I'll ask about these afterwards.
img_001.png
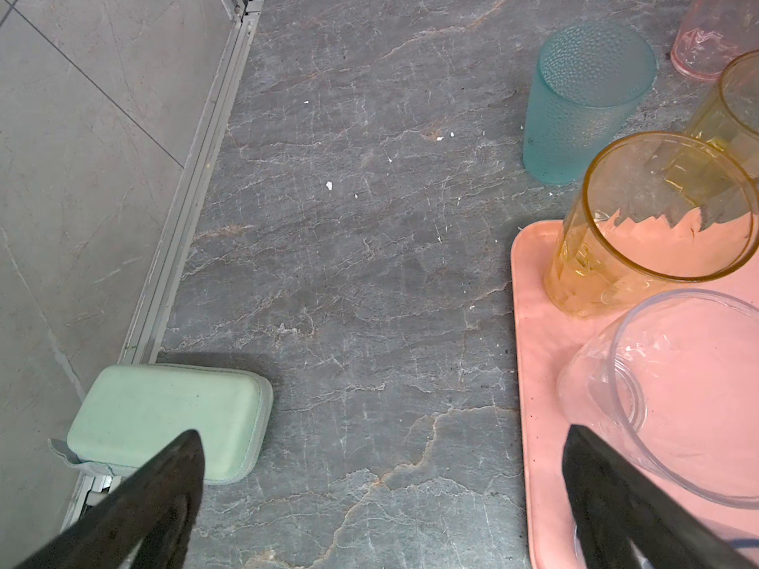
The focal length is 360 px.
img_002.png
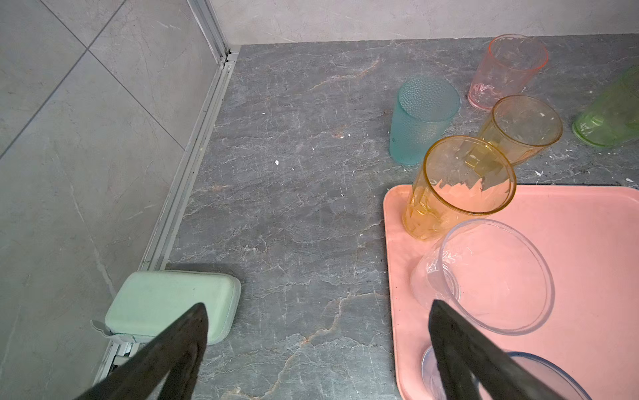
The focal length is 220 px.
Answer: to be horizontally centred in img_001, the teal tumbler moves left.
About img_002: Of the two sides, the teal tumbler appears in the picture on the right.
